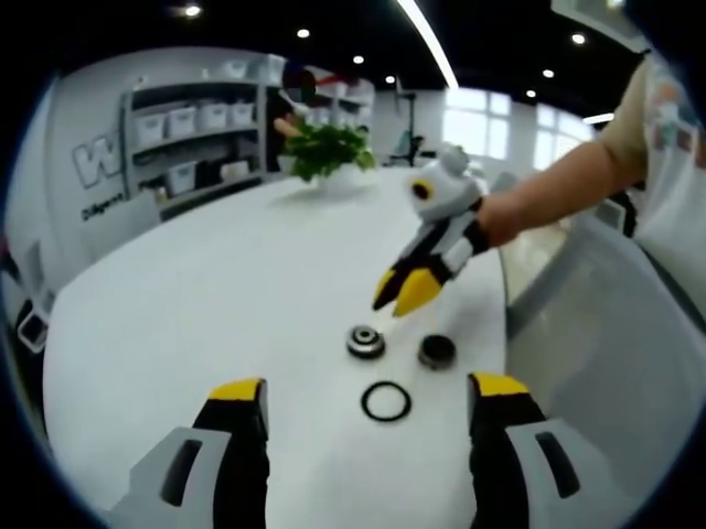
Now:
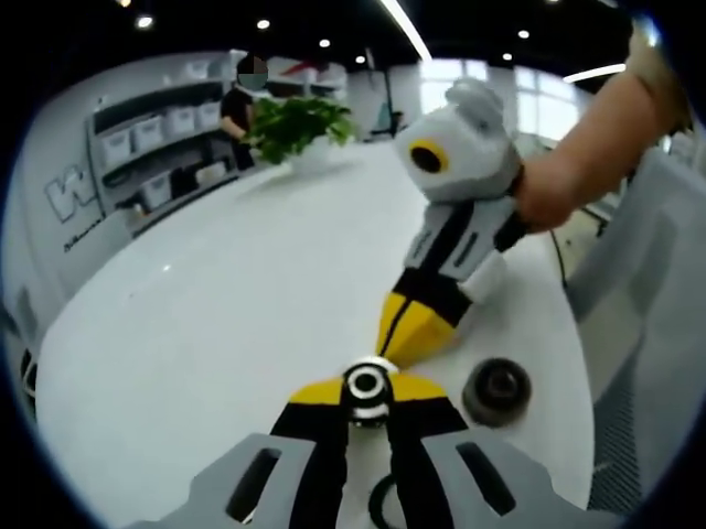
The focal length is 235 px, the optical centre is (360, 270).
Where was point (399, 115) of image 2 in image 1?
[420, 139]
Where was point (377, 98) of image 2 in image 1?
[400, 125]
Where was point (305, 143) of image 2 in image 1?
[333, 168]
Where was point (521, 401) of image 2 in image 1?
[447, 354]
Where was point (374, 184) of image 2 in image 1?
[386, 214]
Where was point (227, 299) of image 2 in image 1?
[276, 284]
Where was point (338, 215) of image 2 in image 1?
[355, 237]
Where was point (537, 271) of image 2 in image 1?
[488, 294]
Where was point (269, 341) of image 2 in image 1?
[309, 311]
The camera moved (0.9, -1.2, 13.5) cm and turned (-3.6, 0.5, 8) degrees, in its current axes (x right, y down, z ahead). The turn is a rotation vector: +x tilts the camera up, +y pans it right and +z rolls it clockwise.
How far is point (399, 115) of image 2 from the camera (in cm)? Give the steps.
Match in image 1: (420, 139)
Lens distortion: too large to triangulate
Estimated depth ~ 380.8 cm
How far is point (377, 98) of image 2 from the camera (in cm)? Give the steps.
Match in image 1: (400, 125)
Lens distortion: too large to triangulate
Estimated depth ~ 381.7 cm
